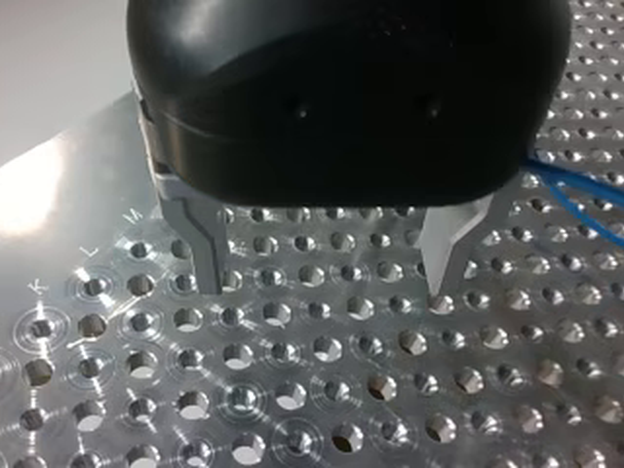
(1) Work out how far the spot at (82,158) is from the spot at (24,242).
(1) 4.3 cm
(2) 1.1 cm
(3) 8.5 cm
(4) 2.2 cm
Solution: 1
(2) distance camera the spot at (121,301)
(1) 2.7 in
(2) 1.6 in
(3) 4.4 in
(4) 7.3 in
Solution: 4
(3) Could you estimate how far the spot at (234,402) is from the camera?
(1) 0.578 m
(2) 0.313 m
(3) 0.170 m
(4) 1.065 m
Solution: 3
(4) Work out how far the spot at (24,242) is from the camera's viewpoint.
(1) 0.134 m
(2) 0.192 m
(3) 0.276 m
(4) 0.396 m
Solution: 2
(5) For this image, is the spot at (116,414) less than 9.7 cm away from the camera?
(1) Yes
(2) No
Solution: 2
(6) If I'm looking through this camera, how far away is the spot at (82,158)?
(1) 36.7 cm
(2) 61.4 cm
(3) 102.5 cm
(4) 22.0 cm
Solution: 4
